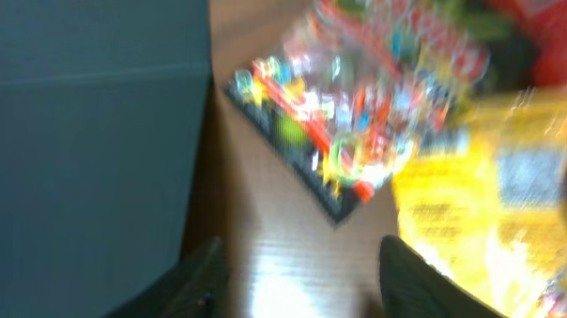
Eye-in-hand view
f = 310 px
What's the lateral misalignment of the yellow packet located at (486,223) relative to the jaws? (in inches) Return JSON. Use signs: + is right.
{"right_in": 4.1}
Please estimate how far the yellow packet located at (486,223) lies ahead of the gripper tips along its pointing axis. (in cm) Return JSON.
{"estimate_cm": 6.3}
